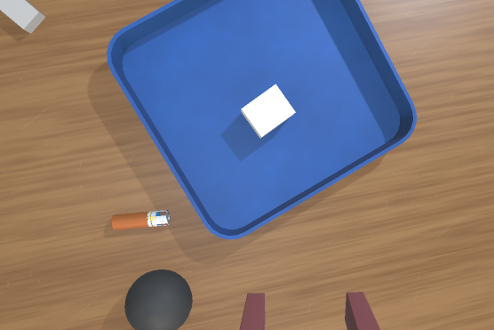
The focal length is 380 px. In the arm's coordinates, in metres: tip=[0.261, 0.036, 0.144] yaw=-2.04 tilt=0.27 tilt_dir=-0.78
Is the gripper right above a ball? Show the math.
Ball: pixel (158, 302)
Where the gripper would land: (269, 218)
Offset right in the image ≈ -0.095 m
Offset up in the image ≈ -0.065 m
Image right, in the arm's axes = (cos(yaw), sin(yaw)) = (cos(-2.04), sin(-2.04)) = (-0.452, -0.892)
Image up, in the arm's axes = (-sin(yaw), cos(yaw)) = (0.892, -0.452)
Move = offset right · image right + offset up · image up = -0.095 · (-0.452, -0.892) + (-0.065) · (0.892, -0.452) = (-0.015, 0.114) m
New position = tip + move = (0.261, 0.036) + (-0.015, 0.114) = (0.246, 0.150) m
Length of the move = √((-0.015)² + 0.114²) = 0.115 m
Lined up (within 0.02 m)? 0.115 ≥ 0.02, so no
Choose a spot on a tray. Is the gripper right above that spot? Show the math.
Tray: pixel (238, 60)
Where the gripper would land: (269, 218)
Offset right in the image ≈ -0.027 m
Offset up in the image ≈ 0.148 m
Image right, in the arm's axes = (cos(yaw), sin(yaw)) = (cos(-2.04), sin(-2.04)) = (-0.452, -0.892)
Image up, in the arm's axes = (-sin(yaw), cos(yaw)) = (0.892, -0.452)
Move = offset right · image right + offset up · image up = -0.027 · (-0.452, -0.892) + 0.148 · (0.892, -0.452) = (0.144, -0.043) m
New position = tip + move = (0.261, 0.036) + (0.144, -0.043) = (0.405, -0.007) m
Length of the move = √(0.144² + (-0.043)²) = 0.150 m
Lined up (within 0.02 m)? 0.150 ≥ 0.02, so no
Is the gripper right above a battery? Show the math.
Battery: pixel (140, 220)
Where the gripper would land: (269, 218)
Offset right in the image ≈ -0.118 m
Offset up in the image ≈ -0.002 m
Image right, in the arm's axes = (cos(yaw), sin(yaw)) = (cos(-2.04), sin(-2.04)) = (-0.452, -0.892)
Image up, in the arm's axes = (-sin(yaw), cos(yaw)) = (0.892, -0.452)
Move = offset right · image right + offset up · image up = -0.118 · (-0.452, -0.892) + (-0.002) · (0.892, -0.452) = (0.052, 0.106) m
New position = tip + move = (0.261, 0.036) + (0.052, 0.106) = (0.313, 0.142) m
Length of the move = √(0.052² + 0.106²) = 0.118 m
Lined up (within 0.02 m)? 0.118 ≥ 0.02, so no
